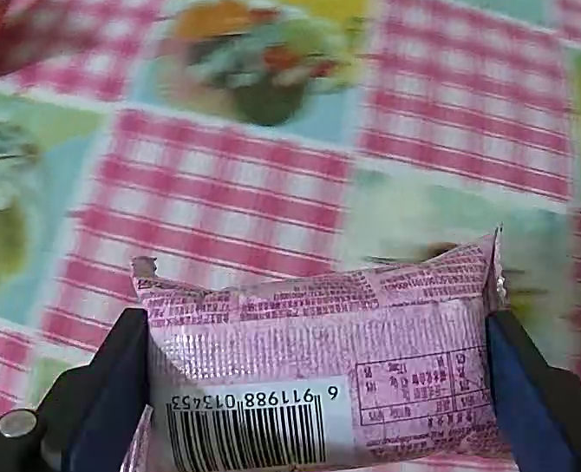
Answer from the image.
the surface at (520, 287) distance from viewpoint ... 9.7 inches
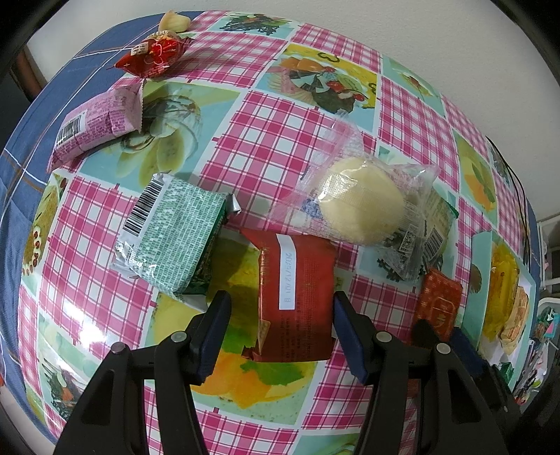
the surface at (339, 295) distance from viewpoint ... 4.4 inches
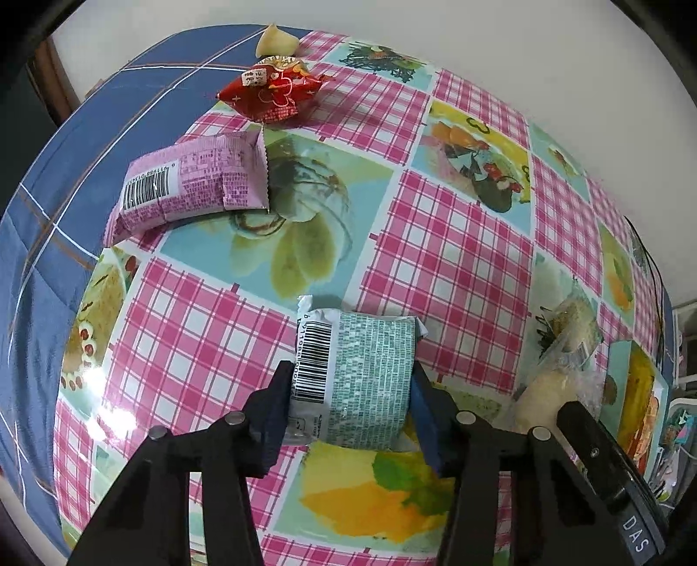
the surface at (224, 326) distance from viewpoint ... 5.1 inches
